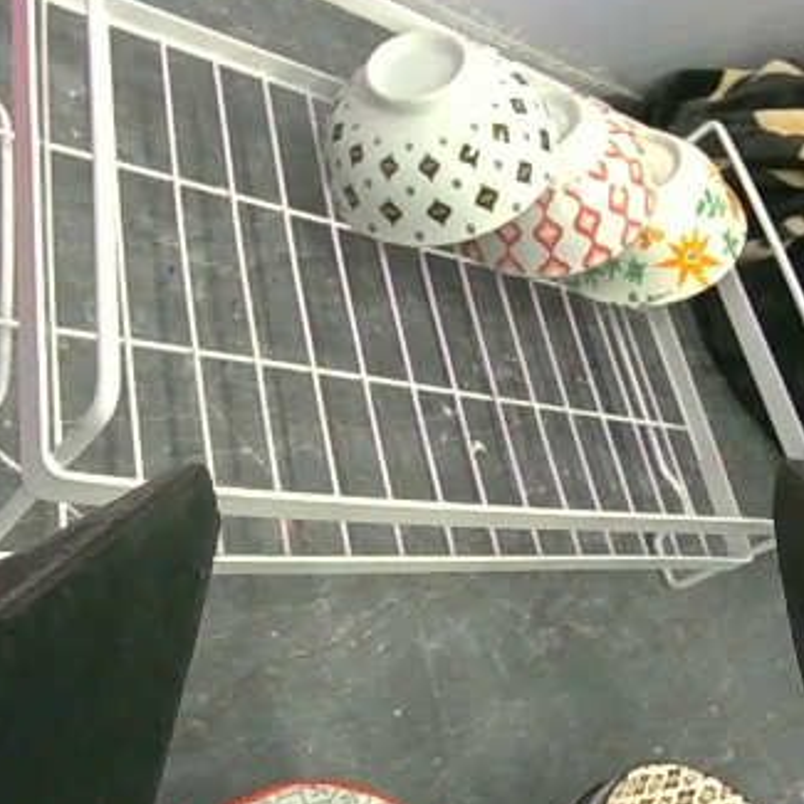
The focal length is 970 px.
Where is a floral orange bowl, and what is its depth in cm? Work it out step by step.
Location: (696, 236)
Edge pixels: (633, 305), (707, 157)
Size in the image = sqrt((707 - 633)^2 + (305 - 157)^2) = 165 px
Real size: about 9.3 cm
Distance = focal length * real size / size in the image = 970 * 9.3 / 165 = 54.7 cm
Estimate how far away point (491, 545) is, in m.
0.477
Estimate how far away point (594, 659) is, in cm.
48.8
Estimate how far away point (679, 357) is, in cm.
61.5
